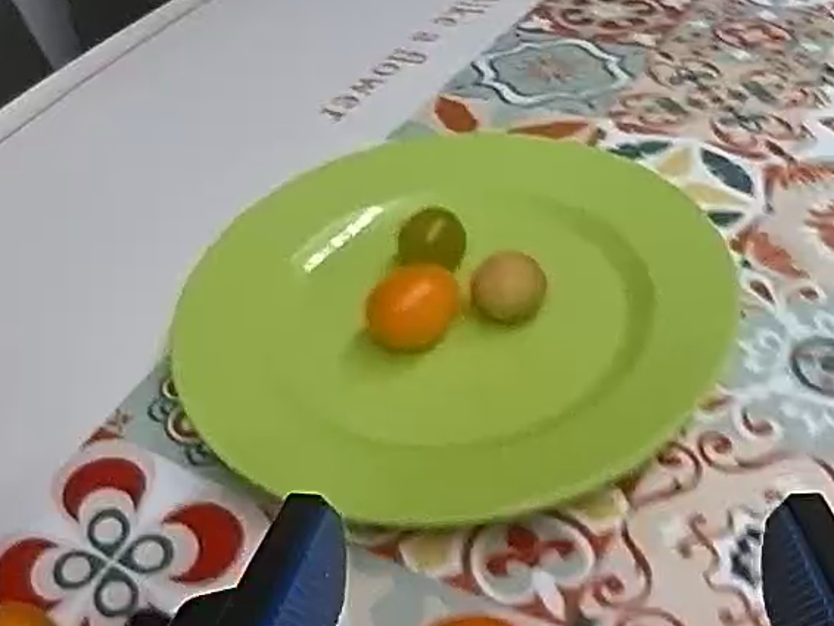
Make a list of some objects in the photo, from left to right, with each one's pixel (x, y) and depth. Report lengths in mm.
1. green plate: [274, 366]; 333 mm
2. orange fruit: [413, 305]; 327 mm
3. dark green fruit: [432, 234]; 366 mm
4. light brown round fruit: [507, 287]; 339 mm

